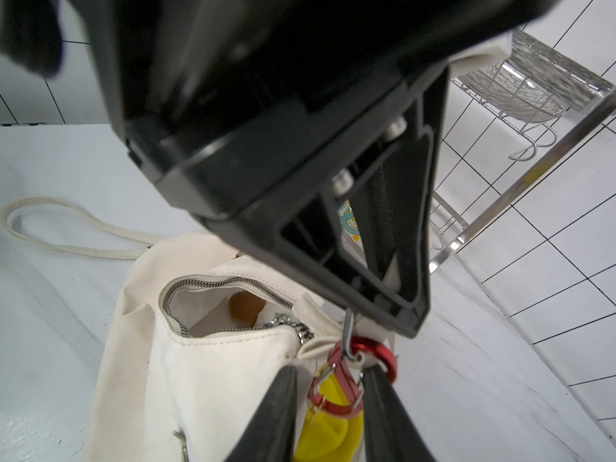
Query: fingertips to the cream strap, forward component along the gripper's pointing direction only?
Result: 25.4 cm
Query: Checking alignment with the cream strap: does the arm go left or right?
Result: left
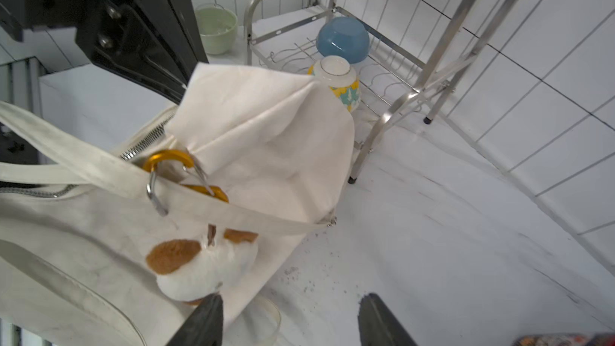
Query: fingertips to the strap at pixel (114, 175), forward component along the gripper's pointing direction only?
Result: 3.2 cm
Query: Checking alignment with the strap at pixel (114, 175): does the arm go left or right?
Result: left
